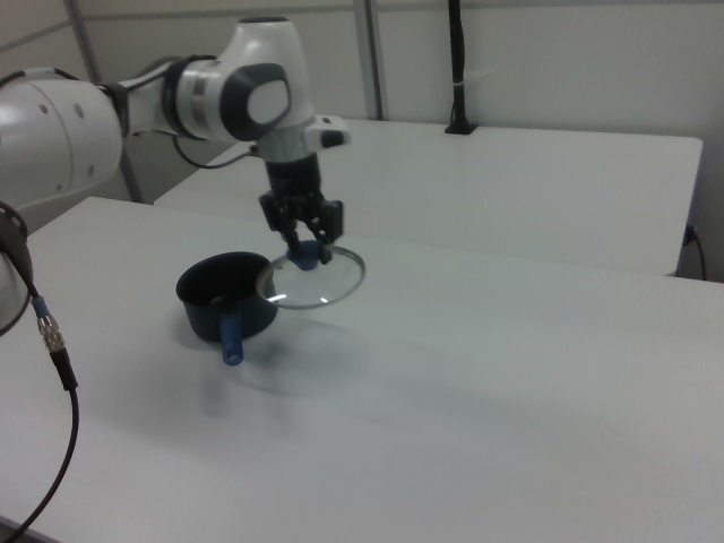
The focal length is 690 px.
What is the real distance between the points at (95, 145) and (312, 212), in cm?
38.7
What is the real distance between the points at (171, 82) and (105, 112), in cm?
20.0
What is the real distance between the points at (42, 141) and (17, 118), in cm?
2.7
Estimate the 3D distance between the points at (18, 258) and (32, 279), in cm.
2.6
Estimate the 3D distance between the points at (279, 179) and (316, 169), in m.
0.054
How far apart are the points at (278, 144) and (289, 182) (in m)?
0.059
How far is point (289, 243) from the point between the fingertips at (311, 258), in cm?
4.1
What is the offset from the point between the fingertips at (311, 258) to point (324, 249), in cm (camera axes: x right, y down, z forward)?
2.1, -1.3, -3.7
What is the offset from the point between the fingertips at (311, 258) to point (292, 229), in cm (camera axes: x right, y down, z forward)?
-2.9, -4.5, -0.6
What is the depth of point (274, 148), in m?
0.916
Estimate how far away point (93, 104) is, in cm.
64.3
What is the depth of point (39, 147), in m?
0.600
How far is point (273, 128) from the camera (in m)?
0.899
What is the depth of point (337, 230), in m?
1.001
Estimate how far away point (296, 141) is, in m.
0.914
